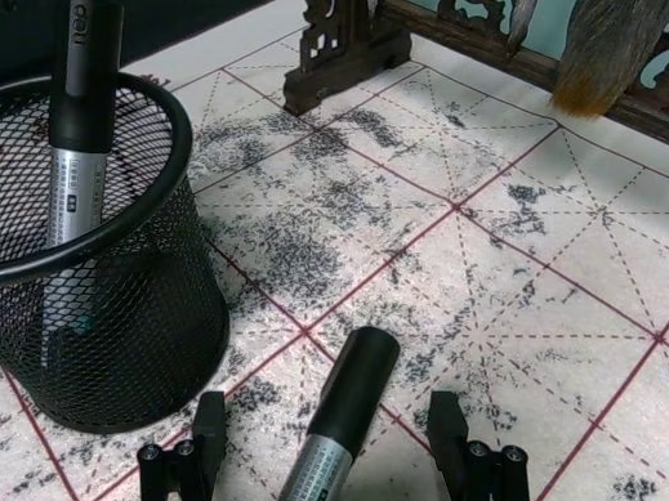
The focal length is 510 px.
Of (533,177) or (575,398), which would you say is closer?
(575,398)

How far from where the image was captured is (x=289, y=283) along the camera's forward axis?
22.7 centimetres

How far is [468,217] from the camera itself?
0.25 m

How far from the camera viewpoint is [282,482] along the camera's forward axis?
173 mm

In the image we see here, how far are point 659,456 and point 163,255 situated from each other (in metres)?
0.18

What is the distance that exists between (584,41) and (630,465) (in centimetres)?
15.0

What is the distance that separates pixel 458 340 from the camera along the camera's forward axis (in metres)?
0.21

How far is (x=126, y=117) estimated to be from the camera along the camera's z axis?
0.562 feet

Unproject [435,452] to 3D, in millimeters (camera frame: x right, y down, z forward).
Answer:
(30, 61, 155)

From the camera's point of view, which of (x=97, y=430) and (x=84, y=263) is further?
(x=97, y=430)

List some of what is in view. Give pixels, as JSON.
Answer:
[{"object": "black wire-mesh cup", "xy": [61, 273]}]

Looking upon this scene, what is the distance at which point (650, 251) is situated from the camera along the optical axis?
0.789 ft

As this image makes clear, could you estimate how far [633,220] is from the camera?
25.3 cm

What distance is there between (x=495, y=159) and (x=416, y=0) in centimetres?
14.5

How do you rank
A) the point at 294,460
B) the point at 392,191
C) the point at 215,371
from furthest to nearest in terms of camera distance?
the point at 392,191 → the point at 215,371 → the point at 294,460

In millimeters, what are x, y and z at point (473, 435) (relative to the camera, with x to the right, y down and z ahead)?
(50, 67, 185)

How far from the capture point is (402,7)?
274 mm

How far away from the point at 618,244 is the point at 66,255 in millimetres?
234
